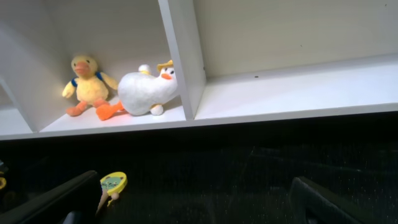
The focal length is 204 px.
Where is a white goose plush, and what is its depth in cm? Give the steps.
Pixel: (146, 92)
Edges: (132, 72), (139, 114)
Size in the image = √((139 − 132)² + (114 − 72)²) = 43 px
Real size ≈ 7.4 cm
Depth = focal length × real size ÷ size in the image = 204 × 7.4 ÷ 43 = 35.1 cm
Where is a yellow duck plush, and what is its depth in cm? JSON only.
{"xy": [86, 84], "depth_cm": 43.7}
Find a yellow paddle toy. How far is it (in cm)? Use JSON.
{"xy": [112, 185], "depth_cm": 33.3}
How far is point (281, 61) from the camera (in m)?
0.46
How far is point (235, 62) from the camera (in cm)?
47.3
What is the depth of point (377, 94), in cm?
29.6
